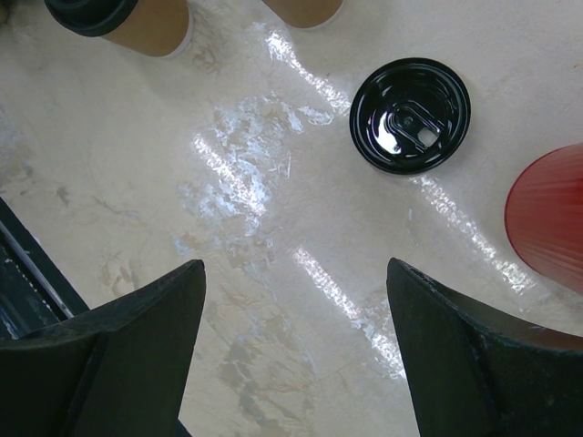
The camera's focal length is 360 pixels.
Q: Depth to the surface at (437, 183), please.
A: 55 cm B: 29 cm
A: B
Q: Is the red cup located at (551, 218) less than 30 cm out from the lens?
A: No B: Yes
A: B
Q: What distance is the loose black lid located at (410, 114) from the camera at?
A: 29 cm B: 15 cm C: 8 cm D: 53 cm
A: A
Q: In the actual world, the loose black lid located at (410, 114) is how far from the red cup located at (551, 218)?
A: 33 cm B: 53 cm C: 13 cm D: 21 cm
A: C
